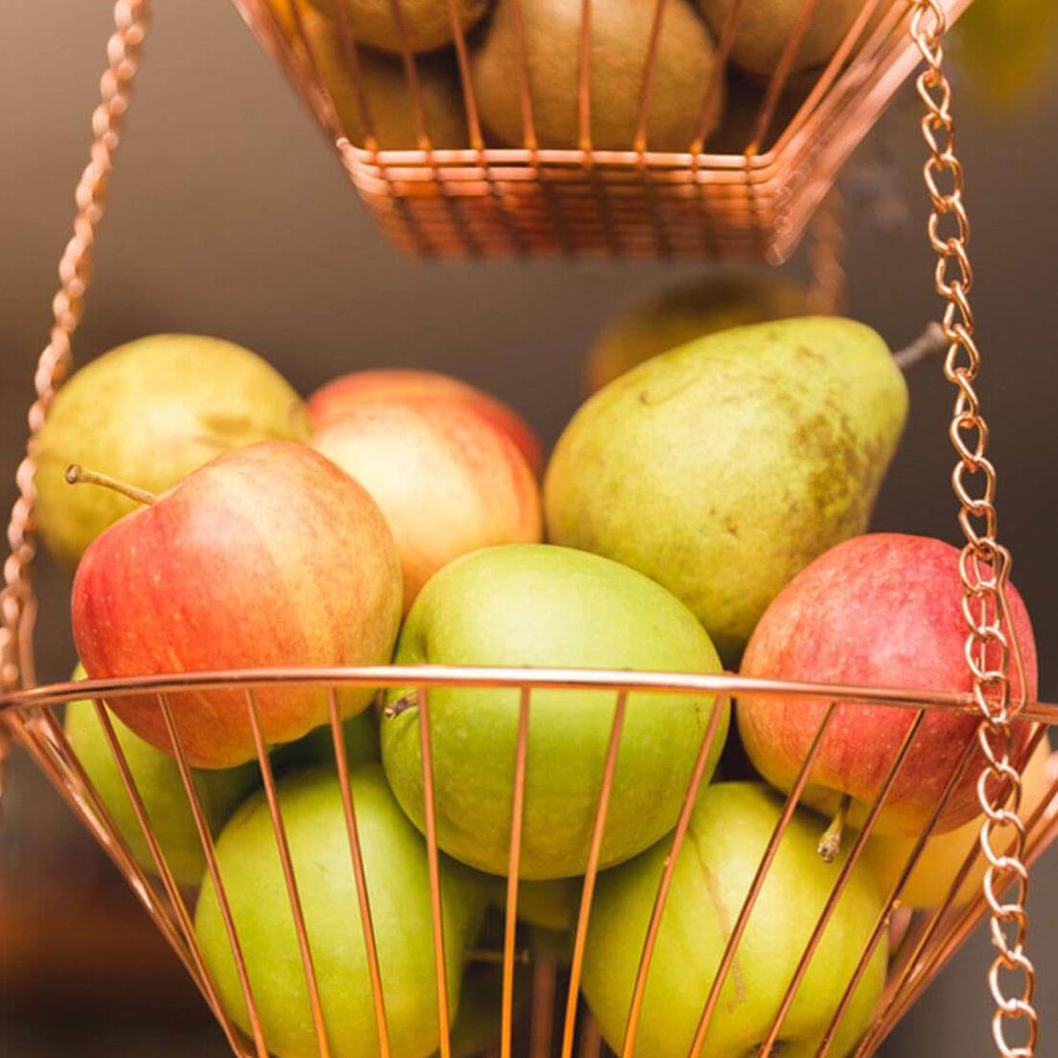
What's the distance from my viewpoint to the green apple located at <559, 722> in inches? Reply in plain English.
Along the camera's viewing axis, the green apple located at <559, 722> is 16.3 inches out.

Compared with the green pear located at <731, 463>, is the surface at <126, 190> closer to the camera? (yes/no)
No

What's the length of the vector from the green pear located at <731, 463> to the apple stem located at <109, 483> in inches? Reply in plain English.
Measured point to point, the green pear located at <731, 463> and the apple stem located at <109, 483> are 5.7 inches apart.

